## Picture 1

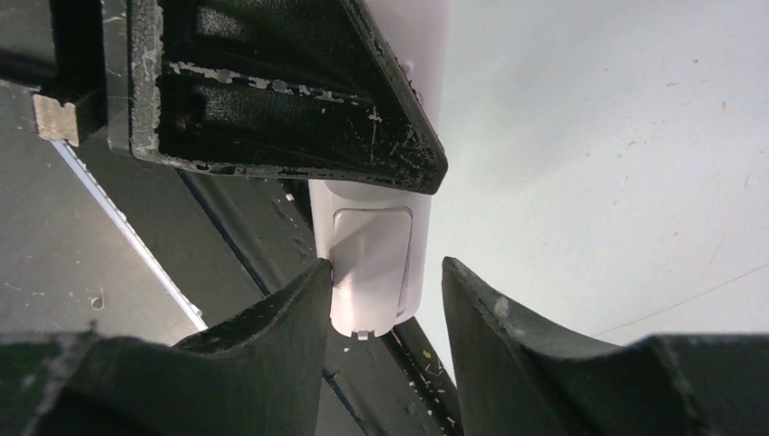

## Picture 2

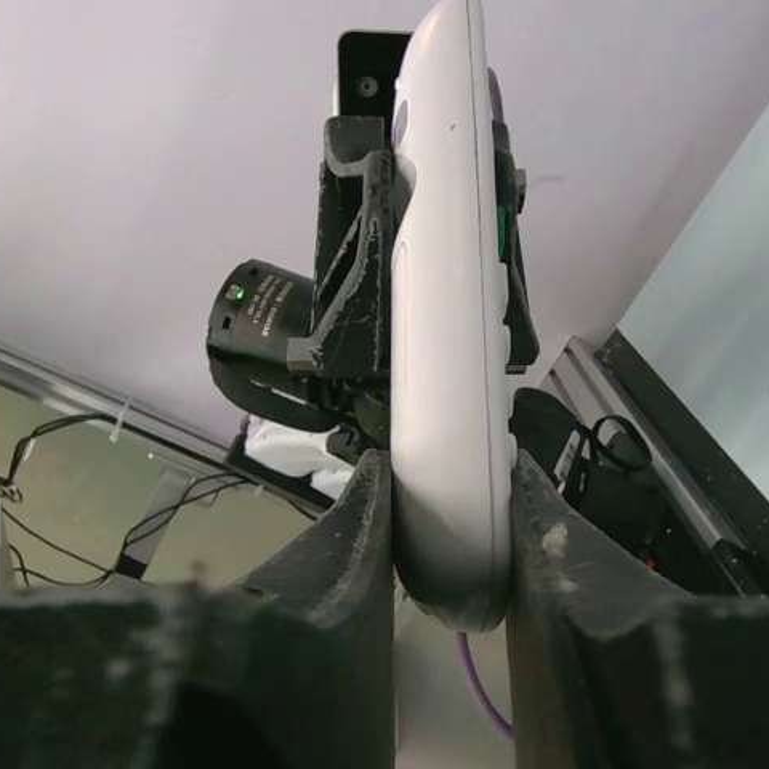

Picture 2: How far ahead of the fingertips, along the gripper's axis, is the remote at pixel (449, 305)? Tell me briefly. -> About 1.0cm along the axis.
